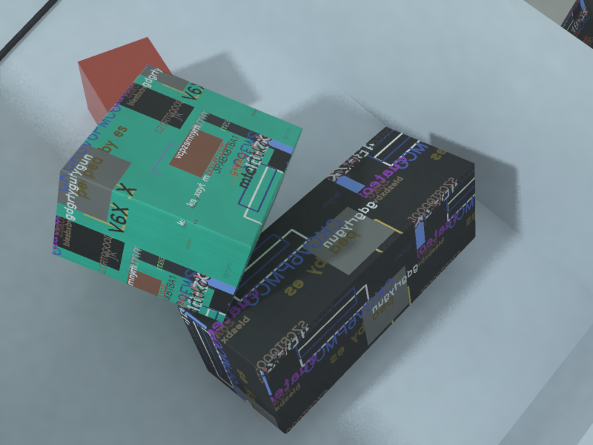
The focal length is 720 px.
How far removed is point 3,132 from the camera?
53.3 cm

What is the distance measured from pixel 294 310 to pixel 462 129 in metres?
0.204

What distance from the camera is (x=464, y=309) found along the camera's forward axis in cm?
50.7

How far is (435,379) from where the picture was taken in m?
0.480

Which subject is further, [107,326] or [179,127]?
[107,326]

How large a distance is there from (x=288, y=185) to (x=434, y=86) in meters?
0.128

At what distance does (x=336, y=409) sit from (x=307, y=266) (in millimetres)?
105

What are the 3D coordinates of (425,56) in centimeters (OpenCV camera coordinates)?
(8.9, -11.5, 49.6)

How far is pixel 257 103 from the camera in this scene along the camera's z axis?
57.3 centimetres

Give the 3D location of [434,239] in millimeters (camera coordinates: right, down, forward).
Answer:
(88, 11, 458)

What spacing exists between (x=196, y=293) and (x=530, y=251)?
0.272 meters

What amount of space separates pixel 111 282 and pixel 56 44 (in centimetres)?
21.7

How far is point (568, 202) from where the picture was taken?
486 mm

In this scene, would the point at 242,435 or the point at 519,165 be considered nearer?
the point at 242,435

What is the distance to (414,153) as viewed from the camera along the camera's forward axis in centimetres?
47.2

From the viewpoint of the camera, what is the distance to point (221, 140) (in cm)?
40.6

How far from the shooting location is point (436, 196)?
17.35 inches

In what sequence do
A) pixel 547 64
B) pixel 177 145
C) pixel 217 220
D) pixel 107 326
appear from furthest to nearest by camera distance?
pixel 107 326, pixel 547 64, pixel 177 145, pixel 217 220

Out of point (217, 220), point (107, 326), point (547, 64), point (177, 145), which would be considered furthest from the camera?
point (107, 326)

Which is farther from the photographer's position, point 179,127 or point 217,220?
point 179,127

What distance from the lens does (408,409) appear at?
18.40 inches

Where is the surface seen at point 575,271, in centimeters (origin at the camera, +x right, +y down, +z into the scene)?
(20.4, 3.6, 52.4)

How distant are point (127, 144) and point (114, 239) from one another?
51mm
